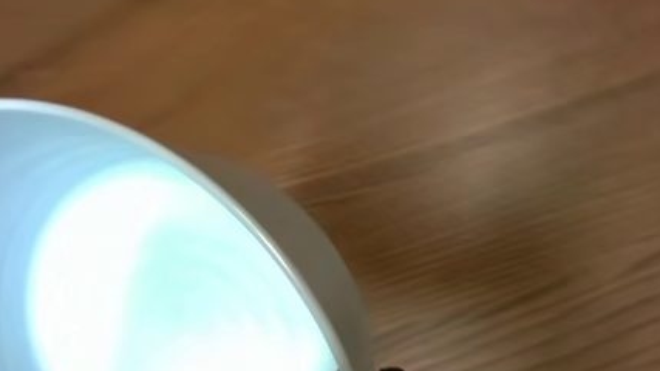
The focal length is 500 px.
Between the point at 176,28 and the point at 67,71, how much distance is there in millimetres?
91

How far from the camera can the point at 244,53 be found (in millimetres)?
326

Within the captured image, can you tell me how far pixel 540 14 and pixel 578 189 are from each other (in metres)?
0.10

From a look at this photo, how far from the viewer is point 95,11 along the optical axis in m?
0.36

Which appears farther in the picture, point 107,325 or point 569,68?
point 569,68

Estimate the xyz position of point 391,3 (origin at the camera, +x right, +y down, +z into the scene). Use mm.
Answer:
(37, -106, 297)

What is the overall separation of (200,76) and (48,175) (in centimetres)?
22.3

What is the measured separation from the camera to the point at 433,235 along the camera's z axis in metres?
0.28

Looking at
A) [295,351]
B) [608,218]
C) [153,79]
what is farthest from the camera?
[153,79]

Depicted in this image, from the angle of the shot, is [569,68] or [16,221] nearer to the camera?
[16,221]

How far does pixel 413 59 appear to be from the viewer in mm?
292

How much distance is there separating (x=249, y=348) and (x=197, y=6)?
27.0cm

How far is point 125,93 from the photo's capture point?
0.35 meters

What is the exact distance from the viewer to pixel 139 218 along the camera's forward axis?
13.1cm

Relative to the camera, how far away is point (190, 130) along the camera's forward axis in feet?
1.10

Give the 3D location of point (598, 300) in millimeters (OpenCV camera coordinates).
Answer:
(144, 61, 255)

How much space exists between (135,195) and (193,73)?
0.22 meters

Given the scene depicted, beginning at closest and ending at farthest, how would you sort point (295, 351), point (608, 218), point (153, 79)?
point (295, 351) < point (608, 218) < point (153, 79)

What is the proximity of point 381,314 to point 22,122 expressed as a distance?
0.23m

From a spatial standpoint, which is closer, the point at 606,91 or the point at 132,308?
the point at 132,308

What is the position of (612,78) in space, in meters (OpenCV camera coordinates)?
(0.150, -0.057, 0.258)

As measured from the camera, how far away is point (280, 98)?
0.32 m

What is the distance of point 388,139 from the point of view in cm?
29.4
